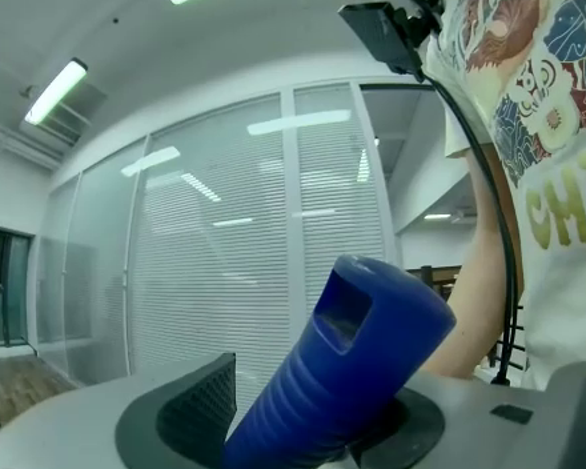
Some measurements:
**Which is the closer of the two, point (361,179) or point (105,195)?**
Point (361,179).

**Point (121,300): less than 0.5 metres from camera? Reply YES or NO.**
NO.

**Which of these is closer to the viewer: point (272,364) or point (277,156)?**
Point (272,364).

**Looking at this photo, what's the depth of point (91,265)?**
~1.285 metres.

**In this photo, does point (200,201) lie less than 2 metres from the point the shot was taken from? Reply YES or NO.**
YES.

